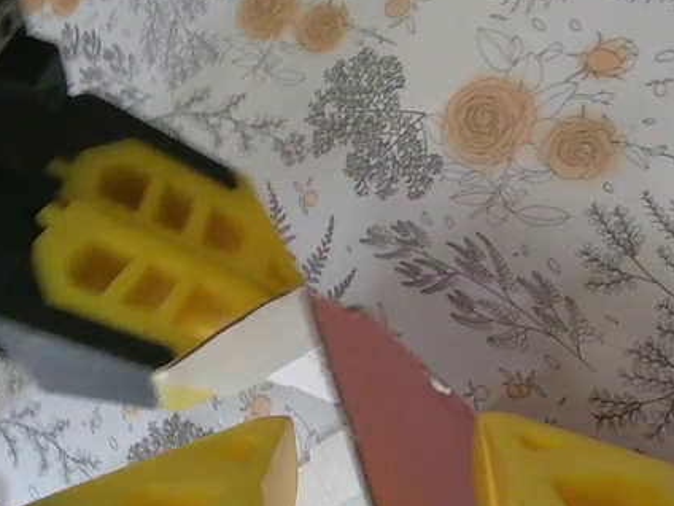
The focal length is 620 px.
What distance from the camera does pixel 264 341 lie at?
0.453ft

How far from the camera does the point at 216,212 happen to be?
0.143 meters

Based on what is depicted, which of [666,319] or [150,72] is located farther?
[150,72]

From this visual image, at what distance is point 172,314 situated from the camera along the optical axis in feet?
0.422

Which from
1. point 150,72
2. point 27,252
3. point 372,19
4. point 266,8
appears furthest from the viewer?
point 150,72

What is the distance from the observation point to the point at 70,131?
129mm

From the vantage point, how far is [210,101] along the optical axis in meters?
0.343

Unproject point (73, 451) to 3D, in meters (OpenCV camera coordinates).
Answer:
(-0.141, 0.106, 0.349)

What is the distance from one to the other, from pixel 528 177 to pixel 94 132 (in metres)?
0.176

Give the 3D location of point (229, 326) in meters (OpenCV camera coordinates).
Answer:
(-0.022, 0.015, 0.133)

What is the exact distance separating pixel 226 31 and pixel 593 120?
20.9 centimetres

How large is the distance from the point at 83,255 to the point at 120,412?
23.7cm

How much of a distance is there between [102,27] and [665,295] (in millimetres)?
362

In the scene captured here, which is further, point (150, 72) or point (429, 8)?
point (150, 72)

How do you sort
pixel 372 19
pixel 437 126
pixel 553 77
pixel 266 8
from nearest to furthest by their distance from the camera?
1. pixel 553 77
2. pixel 437 126
3. pixel 372 19
4. pixel 266 8

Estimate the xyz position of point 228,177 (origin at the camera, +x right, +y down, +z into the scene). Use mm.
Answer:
(-25, -18, 146)

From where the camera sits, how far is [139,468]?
7.7 cm

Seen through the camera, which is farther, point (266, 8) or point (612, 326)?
point (266, 8)

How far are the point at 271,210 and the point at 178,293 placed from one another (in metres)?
0.182

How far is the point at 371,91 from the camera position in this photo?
29.3cm

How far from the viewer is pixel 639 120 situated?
23.2cm

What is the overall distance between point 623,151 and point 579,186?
2.2cm

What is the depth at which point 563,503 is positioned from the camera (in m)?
0.066
